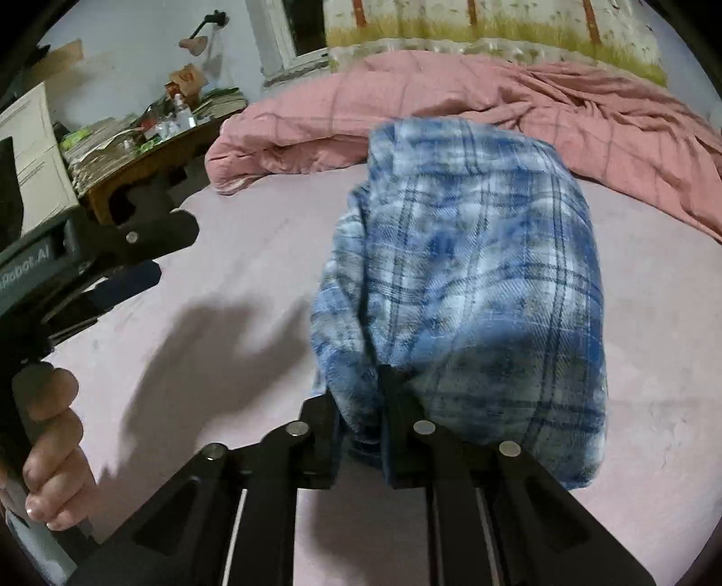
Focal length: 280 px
I need to know which is nearer the camera, the surface at (391,231) or the pink bed sheet @ (235,252). Use a full sentence. In the depth comparison of the surface at (391,231) and the pink bed sheet @ (235,252), the closer one is the surface at (391,231).
How far into the scene is the surface at (214,340), counting from the camera? [inches] Use a full sentence. The surface at (214,340) has a depth from the camera of 8.2 inches.
What's the camera depth reading for the surface at (304,505)? [inches] Use a full sentence. The camera is separated from the surface at (304,505) by 4.3 inches.
depth of the surface at (338,154) relative to the surface at (214,409), how much more
[inches] Use a full sentence. Seen from the camera, the surface at (338,154) lies further off than the surface at (214,409) by about 12.2 inches.
Checking: how far is the surface at (505,428) from my camera right now? [inches] Use a full sentence. The surface at (505,428) is at a depth of 3.4 inches.
